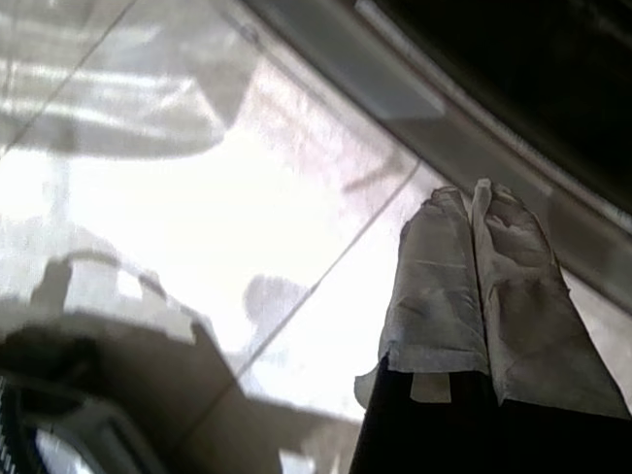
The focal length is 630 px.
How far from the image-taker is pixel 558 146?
271 mm

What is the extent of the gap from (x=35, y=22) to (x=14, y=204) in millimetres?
180

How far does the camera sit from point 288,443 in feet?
2.094

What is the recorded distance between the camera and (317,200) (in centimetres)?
62.6

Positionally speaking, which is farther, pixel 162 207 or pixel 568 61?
pixel 162 207

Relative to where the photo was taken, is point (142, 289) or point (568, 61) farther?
point (142, 289)

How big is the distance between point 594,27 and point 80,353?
1.873 feet

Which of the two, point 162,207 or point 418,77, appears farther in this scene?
point 162,207

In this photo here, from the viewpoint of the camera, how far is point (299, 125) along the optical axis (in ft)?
2.048

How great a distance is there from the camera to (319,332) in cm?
63.0

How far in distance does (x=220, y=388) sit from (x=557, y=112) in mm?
473

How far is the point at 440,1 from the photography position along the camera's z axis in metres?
0.276

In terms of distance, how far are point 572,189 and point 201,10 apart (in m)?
0.474

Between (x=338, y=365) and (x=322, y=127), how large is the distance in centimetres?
23.4

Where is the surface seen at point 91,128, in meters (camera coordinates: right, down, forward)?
(-0.216, -0.107, 0.660)

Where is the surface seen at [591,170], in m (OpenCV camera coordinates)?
(0.123, -0.030, 0.267)

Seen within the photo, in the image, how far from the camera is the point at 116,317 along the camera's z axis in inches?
26.03

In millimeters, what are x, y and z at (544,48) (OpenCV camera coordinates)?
(103, -86, 272)

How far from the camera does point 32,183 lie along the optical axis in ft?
2.199

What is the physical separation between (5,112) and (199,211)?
0.705 ft

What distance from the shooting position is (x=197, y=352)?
2.131ft
